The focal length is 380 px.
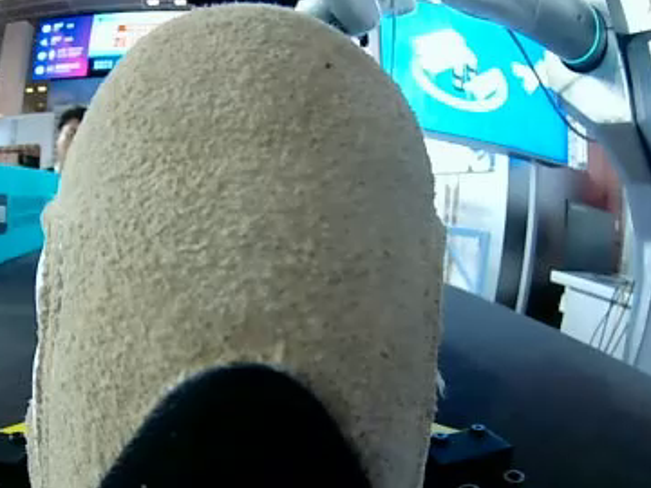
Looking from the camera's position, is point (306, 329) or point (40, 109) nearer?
point (306, 329)

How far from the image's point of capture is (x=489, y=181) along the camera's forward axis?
3.017m

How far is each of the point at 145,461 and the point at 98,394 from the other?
0.035 feet

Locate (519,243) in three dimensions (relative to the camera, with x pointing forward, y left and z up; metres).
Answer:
(1.932, -1.090, 0.019)

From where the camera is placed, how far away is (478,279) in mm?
2583

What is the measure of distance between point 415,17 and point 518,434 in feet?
5.854

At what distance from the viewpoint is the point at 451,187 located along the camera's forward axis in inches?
148.65

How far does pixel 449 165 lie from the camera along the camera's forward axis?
3690 millimetres

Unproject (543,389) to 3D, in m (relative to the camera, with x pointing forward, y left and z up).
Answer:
(0.215, -0.153, -0.091)

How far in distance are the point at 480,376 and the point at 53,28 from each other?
27.984 feet

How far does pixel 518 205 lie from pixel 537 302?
53.7 cm

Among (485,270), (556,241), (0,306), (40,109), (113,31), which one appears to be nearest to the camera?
(0,306)

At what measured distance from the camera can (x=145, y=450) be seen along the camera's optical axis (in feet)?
0.117

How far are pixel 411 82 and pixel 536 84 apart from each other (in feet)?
2.382

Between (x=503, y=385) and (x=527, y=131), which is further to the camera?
(x=527, y=131)

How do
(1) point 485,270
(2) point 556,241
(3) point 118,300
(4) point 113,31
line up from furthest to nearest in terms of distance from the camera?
(4) point 113,31 > (1) point 485,270 > (2) point 556,241 > (3) point 118,300

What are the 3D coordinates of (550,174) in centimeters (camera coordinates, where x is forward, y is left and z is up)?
(182.0, -126.0, 38.3)

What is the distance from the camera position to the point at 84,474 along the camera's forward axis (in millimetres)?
36

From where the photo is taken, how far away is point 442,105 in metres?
1.553

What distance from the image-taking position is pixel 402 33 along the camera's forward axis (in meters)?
1.510

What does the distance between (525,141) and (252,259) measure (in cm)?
193.4

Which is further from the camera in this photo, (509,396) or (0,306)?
(0,306)

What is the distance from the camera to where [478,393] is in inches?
8.24
